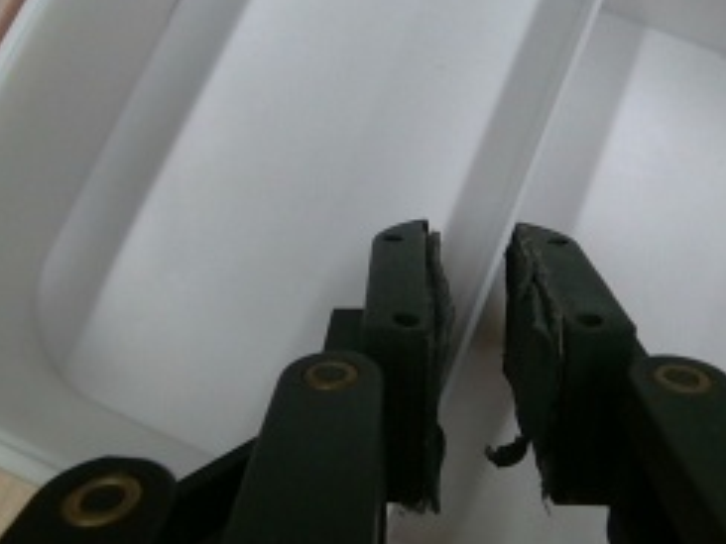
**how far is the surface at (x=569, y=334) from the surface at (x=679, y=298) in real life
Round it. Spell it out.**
Eleven centimetres.

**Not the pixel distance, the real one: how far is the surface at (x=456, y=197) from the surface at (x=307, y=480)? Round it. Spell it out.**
Twelve centimetres.

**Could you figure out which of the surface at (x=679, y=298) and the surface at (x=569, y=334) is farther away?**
The surface at (x=679, y=298).

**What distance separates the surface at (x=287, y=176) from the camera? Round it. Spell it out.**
Eighteen centimetres.

